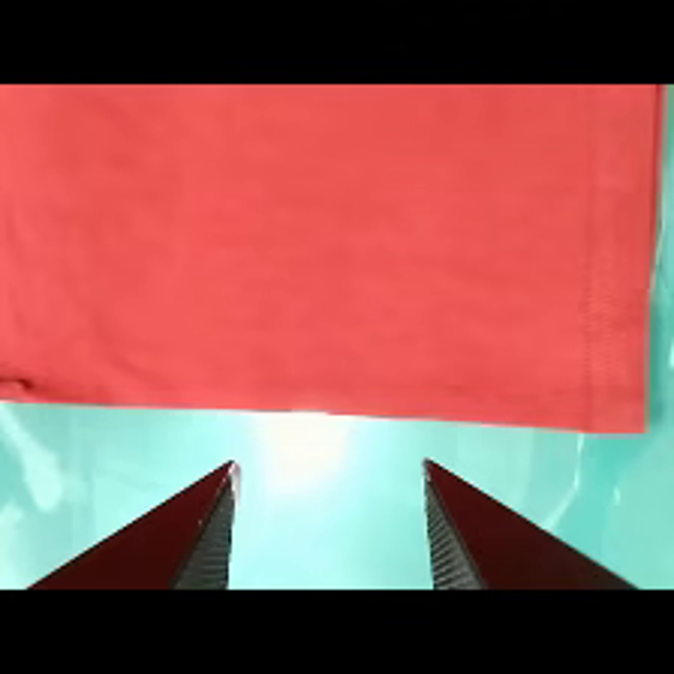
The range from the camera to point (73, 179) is 13.9 inches.
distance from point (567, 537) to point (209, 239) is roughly 8.8 inches
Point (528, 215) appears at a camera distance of 11.4 inches.
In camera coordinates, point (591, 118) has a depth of 10.8 inches.
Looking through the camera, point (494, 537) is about 4.8 inches away.
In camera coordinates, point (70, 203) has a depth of 14.1 inches.
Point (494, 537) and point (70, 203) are 11.9 inches apart.
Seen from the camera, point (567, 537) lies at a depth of 12.8 inches.
